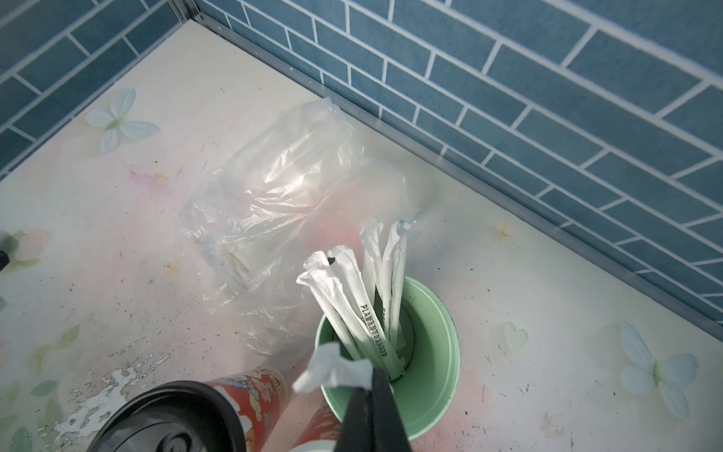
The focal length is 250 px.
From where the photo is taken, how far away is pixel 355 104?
1.480 feet

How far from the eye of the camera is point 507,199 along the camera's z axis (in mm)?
406

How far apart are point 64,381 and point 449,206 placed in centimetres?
53.3

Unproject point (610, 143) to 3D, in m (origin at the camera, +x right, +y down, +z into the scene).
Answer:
(0.260, -0.090, 0.268)

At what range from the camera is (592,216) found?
1.153ft

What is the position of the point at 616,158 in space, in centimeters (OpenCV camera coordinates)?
(27.4, -7.7, 27.6)

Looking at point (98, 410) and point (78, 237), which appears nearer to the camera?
point (98, 410)

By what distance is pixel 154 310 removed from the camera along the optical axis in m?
0.327

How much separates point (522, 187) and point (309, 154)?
1.048 ft

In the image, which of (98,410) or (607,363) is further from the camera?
(607,363)

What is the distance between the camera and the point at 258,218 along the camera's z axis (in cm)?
36.8

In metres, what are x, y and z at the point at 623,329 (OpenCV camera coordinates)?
(0.361, 0.123, 0.353)

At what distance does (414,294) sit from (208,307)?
27.6 centimetres

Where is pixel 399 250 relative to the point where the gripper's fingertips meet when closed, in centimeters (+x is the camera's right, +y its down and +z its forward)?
(2.1, -4.1, 6.6)

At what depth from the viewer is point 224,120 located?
1.360 feet

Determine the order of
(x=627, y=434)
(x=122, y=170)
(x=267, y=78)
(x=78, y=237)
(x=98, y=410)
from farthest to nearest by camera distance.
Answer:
(x=267, y=78) → (x=122, y=170) → (x=78, y=237) → (x=627, y=434) → (x=98, y=410)

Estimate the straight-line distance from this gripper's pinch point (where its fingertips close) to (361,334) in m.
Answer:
0.113

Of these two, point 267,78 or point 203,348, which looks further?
point 267,78

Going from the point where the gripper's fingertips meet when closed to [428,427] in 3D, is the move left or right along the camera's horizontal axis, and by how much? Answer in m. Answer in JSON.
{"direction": "right", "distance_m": 0.042}

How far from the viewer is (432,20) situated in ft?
0.901

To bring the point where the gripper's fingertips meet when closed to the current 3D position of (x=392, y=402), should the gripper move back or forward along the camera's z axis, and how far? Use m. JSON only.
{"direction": "back", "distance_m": 0.020}

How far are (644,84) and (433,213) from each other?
23.2 centimetres

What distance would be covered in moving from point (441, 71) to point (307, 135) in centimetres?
18.8

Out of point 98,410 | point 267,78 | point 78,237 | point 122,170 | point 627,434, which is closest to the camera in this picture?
point 98,410

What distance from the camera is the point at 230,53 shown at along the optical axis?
45.0 centimetres

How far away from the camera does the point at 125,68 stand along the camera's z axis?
47.0 centimetres

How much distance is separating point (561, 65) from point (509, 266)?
9.18 inches
